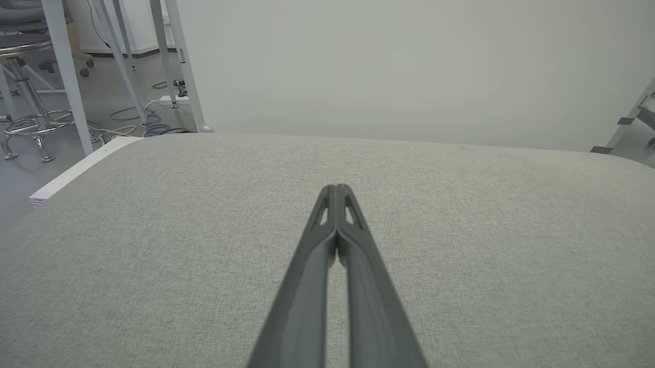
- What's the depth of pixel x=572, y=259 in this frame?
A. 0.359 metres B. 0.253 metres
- B.
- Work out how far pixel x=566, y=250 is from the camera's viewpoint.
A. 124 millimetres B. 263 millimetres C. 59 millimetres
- B.
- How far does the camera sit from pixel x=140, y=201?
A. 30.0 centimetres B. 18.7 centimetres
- A.
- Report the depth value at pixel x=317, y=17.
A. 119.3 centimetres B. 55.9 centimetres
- B.
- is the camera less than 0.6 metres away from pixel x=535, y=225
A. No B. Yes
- B.
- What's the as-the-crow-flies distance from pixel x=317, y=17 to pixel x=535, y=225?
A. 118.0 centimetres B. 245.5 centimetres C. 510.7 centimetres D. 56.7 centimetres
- D.
